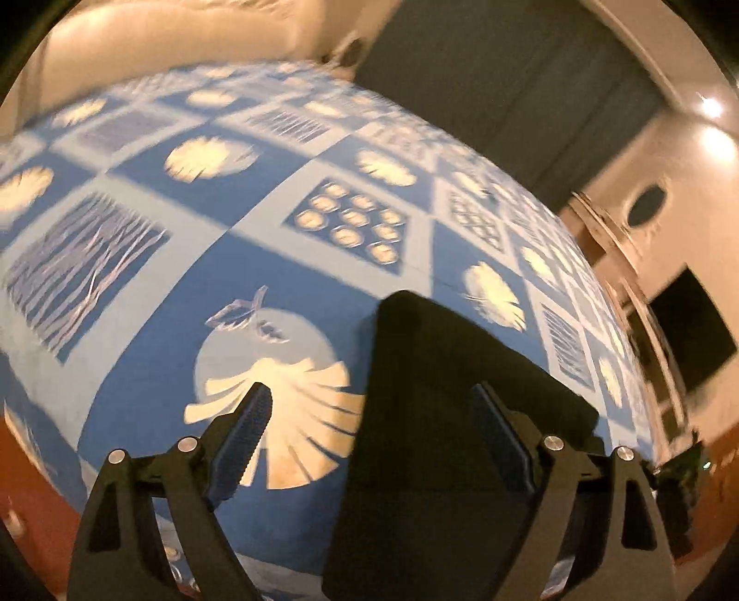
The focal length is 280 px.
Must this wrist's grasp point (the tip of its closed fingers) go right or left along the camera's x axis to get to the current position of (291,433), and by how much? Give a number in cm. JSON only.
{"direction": "left", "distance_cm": 4.9}

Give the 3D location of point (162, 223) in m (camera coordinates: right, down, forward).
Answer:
(-0.196, -0.081, 0.205)

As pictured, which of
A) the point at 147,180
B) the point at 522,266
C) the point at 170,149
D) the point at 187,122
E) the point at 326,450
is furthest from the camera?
the point at 522,266

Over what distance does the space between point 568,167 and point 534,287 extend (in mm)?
2894

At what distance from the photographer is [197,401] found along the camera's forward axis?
0.475ft

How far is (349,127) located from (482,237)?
418 millimetres

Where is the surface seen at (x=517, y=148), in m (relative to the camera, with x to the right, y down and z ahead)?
(1.491, -1.626, 2.250)

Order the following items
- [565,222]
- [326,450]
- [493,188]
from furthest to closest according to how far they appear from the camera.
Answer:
[565,222] > [493,188] > [326,450]

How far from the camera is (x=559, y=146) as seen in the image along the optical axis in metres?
2.08

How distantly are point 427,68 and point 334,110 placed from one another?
2168 millimetres

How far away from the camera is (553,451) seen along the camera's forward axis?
2.43 inches

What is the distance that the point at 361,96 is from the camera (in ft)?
3.28

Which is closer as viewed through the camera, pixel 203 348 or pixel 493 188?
pixel 203 348

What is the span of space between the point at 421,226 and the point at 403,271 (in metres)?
0.13

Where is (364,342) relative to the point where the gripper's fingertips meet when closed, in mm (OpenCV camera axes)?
(-5, -7, 103)

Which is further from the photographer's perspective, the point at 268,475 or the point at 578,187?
the point at 578,187

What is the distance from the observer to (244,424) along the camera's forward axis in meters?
0.09

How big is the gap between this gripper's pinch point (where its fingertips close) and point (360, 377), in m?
0.08

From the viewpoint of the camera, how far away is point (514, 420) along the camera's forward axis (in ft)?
0.27

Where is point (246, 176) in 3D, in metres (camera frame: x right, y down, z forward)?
(-0.155, -0.166, 0.302)

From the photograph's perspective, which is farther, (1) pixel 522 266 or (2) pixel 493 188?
(2) pixel 493 188

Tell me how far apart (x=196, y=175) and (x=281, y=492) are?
334 mm

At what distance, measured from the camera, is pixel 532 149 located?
2202 mm

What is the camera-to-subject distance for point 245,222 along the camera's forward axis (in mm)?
255

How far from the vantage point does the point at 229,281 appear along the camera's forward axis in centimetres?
20.8

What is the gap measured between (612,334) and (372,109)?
1161 millimetres

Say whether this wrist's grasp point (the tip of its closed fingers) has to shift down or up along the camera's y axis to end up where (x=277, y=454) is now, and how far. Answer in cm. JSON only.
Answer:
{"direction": "down", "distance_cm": 5.3}
